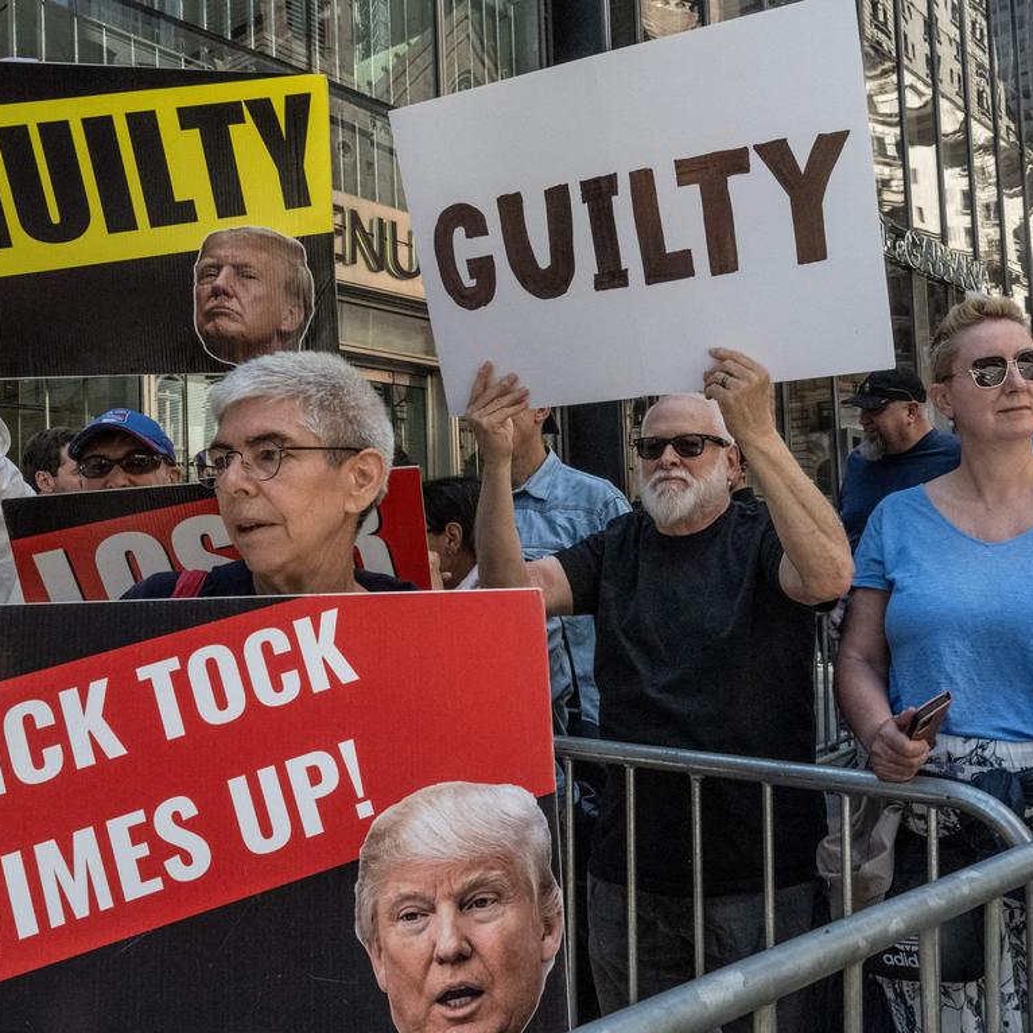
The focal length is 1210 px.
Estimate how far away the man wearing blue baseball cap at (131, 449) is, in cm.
307.6
